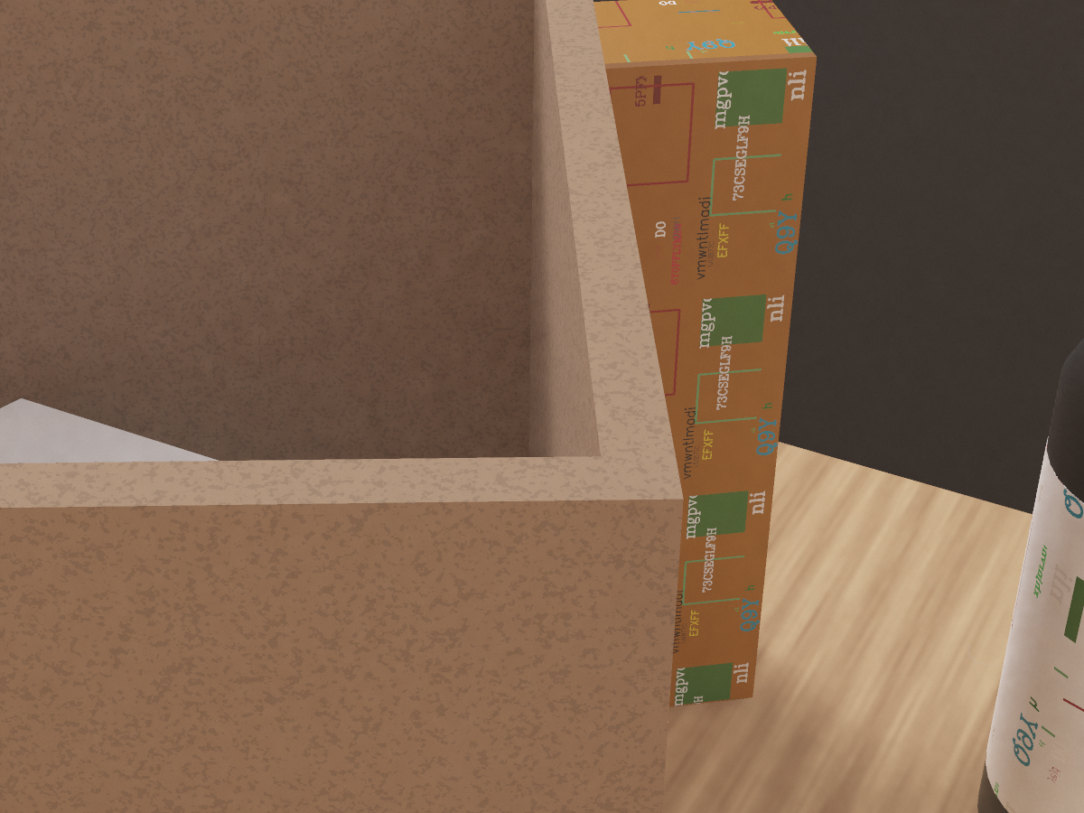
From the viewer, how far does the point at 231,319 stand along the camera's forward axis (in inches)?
15.60

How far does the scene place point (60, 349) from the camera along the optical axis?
0.399 m

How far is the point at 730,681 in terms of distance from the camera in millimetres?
486

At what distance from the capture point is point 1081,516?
0.386m

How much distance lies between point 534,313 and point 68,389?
10.7 centimetres

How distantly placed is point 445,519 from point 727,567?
28.2 cm

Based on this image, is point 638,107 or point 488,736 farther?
point 638,107

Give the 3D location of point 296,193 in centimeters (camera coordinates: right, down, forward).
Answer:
(-5.1, -4.4, 38.1)

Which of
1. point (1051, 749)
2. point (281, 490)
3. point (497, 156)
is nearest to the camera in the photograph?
point (281, 490)

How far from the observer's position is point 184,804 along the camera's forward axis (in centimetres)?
21.1

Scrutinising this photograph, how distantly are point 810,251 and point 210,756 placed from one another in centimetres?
74.6

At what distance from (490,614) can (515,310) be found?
20.5 cm

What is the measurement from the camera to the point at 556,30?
0.300 m

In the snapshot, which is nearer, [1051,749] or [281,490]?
[281,490]

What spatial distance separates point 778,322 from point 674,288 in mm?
28

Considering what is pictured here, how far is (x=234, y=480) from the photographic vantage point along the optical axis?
0.192 metres

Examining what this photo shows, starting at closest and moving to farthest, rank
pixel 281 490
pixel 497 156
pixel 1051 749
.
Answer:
pixel 281 490, pixel 497 156, pixel 1051 749

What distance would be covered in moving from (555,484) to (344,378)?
8.61 inches

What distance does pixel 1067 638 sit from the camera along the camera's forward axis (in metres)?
0.401

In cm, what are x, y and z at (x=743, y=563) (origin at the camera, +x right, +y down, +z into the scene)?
(5.1, 4.0, 46.5)

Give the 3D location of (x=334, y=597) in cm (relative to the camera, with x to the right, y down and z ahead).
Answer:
(-2.2, 2.0, 19.5)

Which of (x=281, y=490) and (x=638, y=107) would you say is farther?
(x=638, y=107)

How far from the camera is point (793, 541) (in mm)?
550
